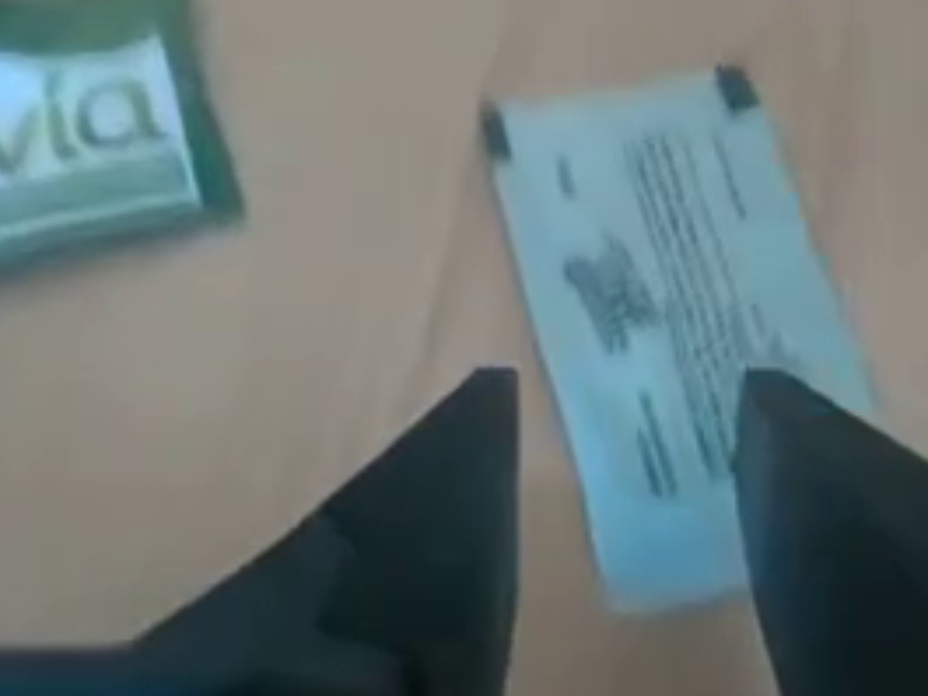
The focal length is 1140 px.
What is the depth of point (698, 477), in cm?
12.3
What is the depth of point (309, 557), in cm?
6.9
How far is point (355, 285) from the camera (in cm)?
13.1
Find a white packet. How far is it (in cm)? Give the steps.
Position in the image: (656, 348)
Endpoints: (545, 368), (832, 289)
Apparent size = sqrt((832 - 545)^2 + (368 - 289)^2) = 298 px
Real size: about 3.5 cm
Distance from the camera = focal length * real size / apparent size = 1140 * 3.5 / 298 = 13.4 cm
